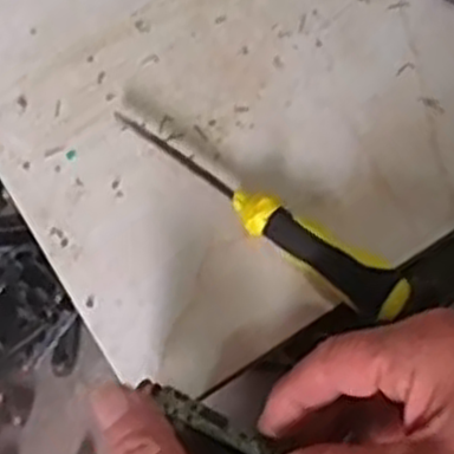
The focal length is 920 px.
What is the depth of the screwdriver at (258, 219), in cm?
41.4
